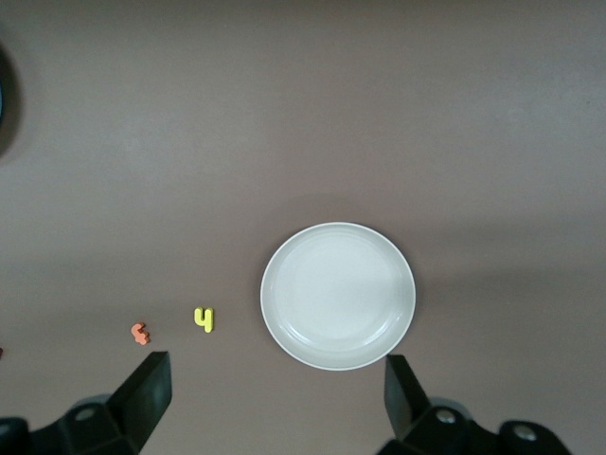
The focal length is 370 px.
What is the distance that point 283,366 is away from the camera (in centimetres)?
51.4

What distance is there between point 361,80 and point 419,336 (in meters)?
0.34

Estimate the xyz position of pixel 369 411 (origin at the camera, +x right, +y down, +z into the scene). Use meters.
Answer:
(0.091, 0.260, 0.517)

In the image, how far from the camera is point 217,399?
528 mm

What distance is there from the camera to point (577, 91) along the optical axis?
43.8 centimetres

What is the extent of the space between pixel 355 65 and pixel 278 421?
495mm

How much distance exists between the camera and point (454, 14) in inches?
17.02

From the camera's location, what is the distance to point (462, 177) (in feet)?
1.51

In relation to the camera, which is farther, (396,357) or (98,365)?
(98,365)

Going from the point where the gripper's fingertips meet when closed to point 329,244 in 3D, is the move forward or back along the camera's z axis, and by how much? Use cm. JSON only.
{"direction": "forward", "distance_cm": 31.5}

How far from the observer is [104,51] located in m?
0.46

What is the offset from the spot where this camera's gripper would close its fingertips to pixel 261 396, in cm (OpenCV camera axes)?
(-5.2, 18.1, 36.0)

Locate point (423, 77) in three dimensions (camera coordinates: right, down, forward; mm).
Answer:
(145, -185, 445)

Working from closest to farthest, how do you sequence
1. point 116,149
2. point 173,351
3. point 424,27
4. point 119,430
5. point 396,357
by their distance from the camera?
1. point 119,430
2. point 396,357
3. point 424,27
4. point 116,149
5. point 173,351

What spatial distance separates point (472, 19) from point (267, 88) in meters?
0.26

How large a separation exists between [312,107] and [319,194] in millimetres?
109

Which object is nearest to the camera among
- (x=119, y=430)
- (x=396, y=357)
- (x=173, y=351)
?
(x=119, y=430)

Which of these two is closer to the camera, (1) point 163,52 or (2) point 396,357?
(2) point 396,357

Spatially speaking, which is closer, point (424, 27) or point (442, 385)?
point (424, 27)

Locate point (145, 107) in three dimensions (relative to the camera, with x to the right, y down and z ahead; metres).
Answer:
(-0.206, -0.156, 0.468)

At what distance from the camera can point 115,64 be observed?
0.46 metres

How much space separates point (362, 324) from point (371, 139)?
0.24 m

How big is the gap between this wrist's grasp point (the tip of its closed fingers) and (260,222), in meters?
0.33

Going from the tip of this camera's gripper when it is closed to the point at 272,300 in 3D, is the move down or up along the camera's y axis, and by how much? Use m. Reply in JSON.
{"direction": "down", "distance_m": 0.035}

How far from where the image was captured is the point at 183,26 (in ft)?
1.48

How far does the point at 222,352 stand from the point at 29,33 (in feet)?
1.59

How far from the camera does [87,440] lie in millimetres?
95
